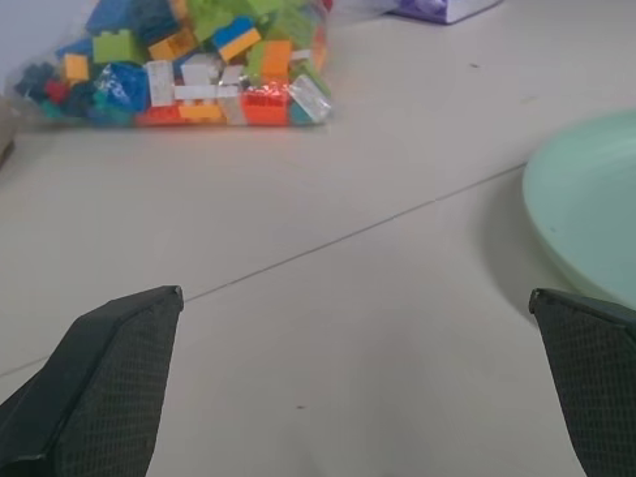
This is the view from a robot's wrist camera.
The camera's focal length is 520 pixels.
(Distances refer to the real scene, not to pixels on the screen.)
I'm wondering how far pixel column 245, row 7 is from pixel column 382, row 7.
228mm
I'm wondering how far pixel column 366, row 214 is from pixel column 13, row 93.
359mm
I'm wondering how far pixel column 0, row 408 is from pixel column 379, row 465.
125mm
